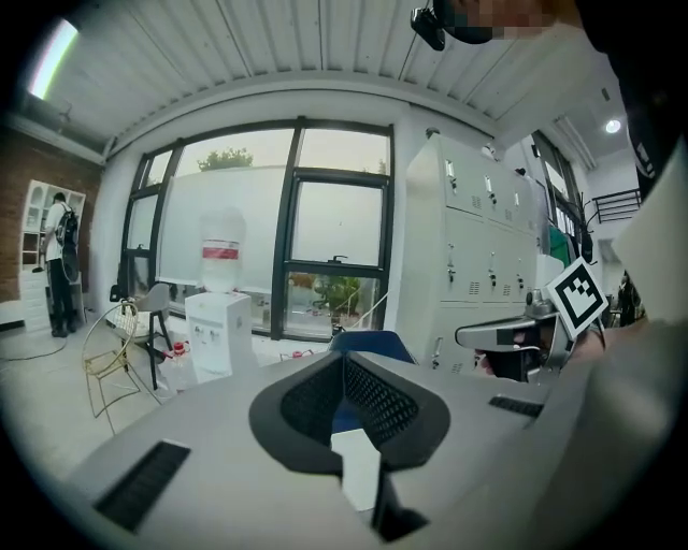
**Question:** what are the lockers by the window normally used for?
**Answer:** they're used for storing personal belongings securely.

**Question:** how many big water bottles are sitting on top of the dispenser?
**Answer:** just one

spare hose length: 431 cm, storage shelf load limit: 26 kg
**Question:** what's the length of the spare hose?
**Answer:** the spare hose is 431 cm long.

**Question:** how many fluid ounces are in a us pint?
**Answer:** there are 16 us fluid ounces in a us pint.

**Question:** Relative to the camera, is the spot at 439,171 farther off than the spot at 385,316?
**Answer:** no

**Question:** Along the viewing direction, how far away is the blue chair at 371,343?
**Answer:** 66.9 centimetres

**Question:** distance from camera to the spot at 479,264?
**Answer:** 73.6 centimetres

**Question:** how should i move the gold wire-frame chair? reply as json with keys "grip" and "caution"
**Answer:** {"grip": "hold it firmly by the frame", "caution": "lift it rather than drag it, and don't let the legs snag on anything"}

